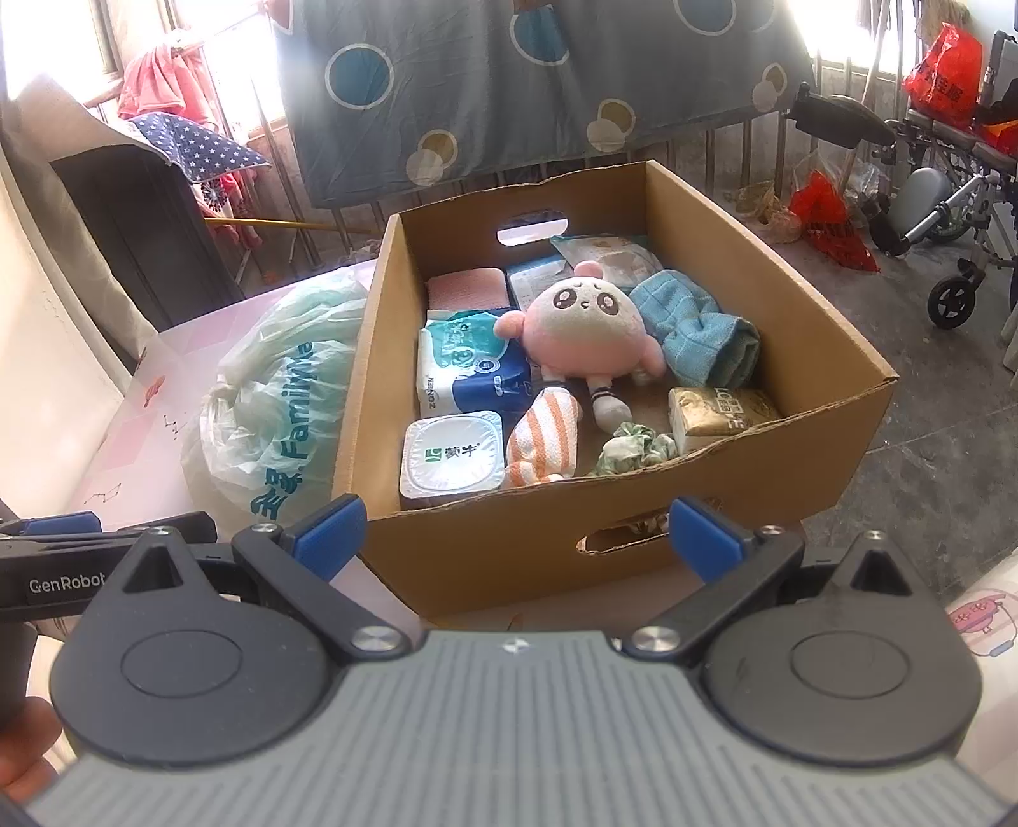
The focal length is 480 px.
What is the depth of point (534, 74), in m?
1.215
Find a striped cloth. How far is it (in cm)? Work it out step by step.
Pixel: (544, 439)
Endpoints: (510, 435), (578, 440)
Apparent span = √((578 − 510)² + (440 − 435)²) = 68 px
True span ≈ 4.4 cm
Distance from the camera = focal length × true span ÷ apparent span = 480 × 4.4 ÷ 68 = 31.1 cm
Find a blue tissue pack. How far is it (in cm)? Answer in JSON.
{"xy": [468, 363], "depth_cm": 37.6}
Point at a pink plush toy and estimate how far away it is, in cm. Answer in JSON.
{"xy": [583, 334], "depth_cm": 35.0}
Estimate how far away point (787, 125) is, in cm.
132.6
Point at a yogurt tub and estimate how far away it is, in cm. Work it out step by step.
Pixel: (452, 458)
Endpoints: (402, 460), (503, 449)
Apparent span = √((503 − 402)² + (460 − 449)²) = 102 px
True span ≈ 6.4 cm
Distance from the camera = focal length × true span ÷ apparent span = 480 × 6.4 ÷ 102 = 30.1 cm
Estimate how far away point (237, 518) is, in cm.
31.9
